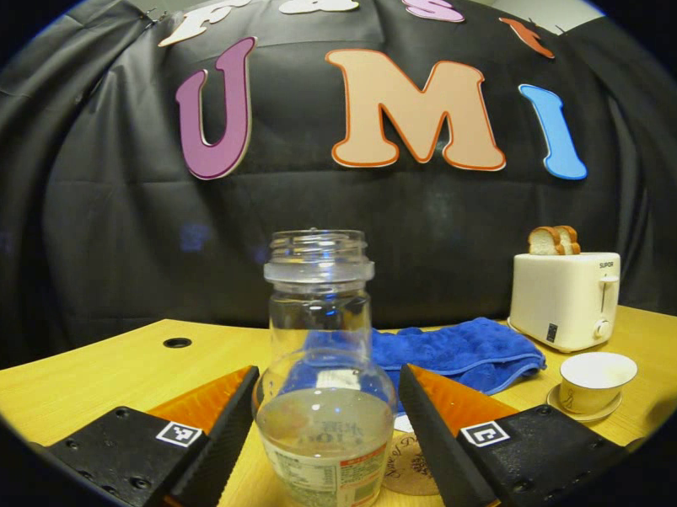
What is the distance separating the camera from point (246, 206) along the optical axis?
1.539ft

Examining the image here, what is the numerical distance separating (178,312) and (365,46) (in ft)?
2.569

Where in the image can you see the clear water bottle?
(320, 413)

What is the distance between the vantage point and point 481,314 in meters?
0.476

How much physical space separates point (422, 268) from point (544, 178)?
36.2 centimetres

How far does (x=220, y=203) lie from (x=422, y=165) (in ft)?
1.254

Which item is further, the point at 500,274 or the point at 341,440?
the point at 500,274

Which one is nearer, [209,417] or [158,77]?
[209,417]

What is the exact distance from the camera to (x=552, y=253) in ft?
1.084

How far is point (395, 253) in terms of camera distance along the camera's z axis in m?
0.465

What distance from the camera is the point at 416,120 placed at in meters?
0.418

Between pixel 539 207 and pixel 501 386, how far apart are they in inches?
16.84

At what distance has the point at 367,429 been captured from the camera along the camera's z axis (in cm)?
8.7

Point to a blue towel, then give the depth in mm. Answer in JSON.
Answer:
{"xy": [459, 347], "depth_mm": 315}

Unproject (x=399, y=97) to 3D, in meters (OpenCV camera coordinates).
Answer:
(0.115, -0.328, 0.413)

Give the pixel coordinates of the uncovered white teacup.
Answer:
[593,381]

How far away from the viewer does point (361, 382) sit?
0.326ft

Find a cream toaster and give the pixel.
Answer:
(567,296)

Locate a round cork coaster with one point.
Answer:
(407, 464)

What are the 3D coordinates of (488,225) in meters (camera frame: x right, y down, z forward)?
(0.281, -0.059, 0.447)

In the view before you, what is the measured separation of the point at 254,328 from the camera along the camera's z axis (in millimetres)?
527

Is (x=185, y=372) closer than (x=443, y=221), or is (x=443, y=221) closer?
(x=185, y=372)
